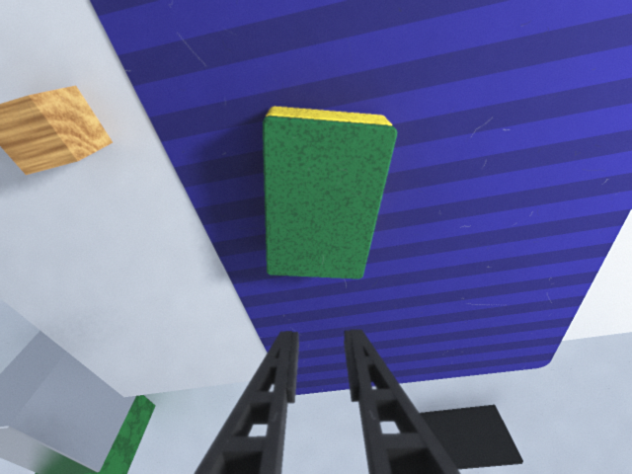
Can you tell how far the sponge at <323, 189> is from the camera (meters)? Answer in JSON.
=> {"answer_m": 0.143}
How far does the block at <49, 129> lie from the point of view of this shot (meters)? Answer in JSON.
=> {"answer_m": 0.124}
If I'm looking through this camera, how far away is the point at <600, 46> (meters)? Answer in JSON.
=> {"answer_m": 0.133}
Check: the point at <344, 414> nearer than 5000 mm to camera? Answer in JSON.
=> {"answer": true}
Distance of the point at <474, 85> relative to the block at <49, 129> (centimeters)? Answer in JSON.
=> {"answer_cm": 20.0}
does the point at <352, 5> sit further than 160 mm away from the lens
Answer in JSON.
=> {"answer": false}
